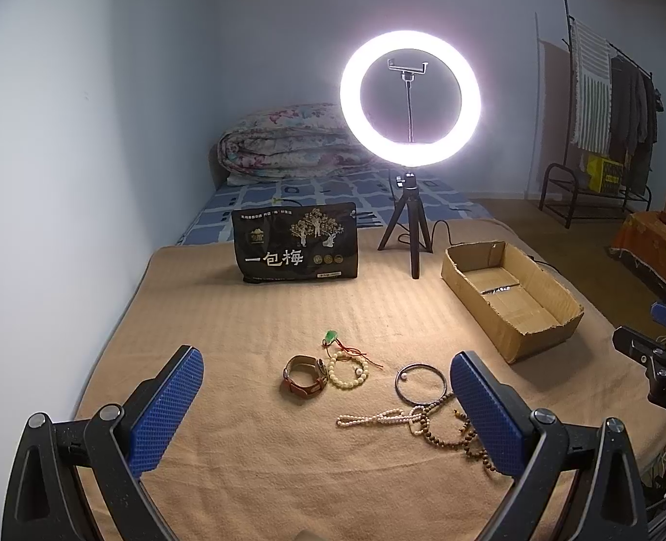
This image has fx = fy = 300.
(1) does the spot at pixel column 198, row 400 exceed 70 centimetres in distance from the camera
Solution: no
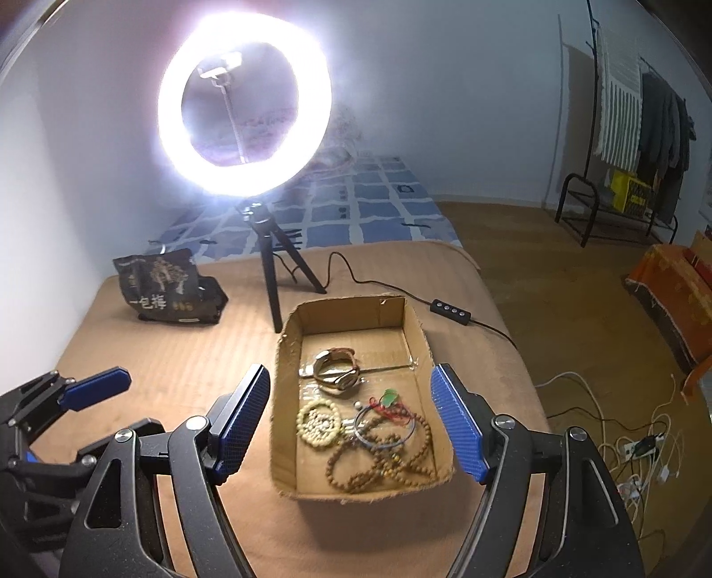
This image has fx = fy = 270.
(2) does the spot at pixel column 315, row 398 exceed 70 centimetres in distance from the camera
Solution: no
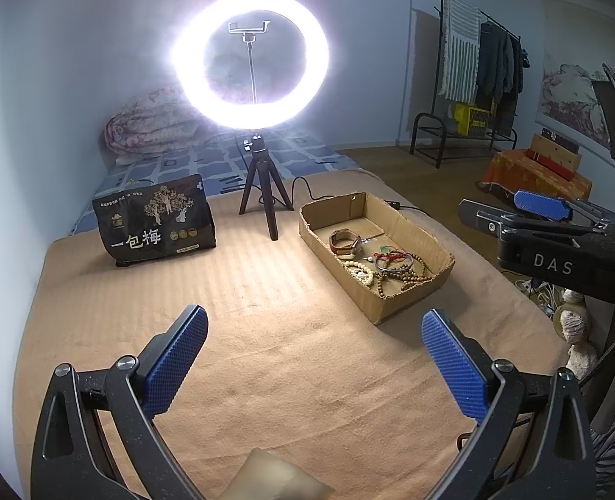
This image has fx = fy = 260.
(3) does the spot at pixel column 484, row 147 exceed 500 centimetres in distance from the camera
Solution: no
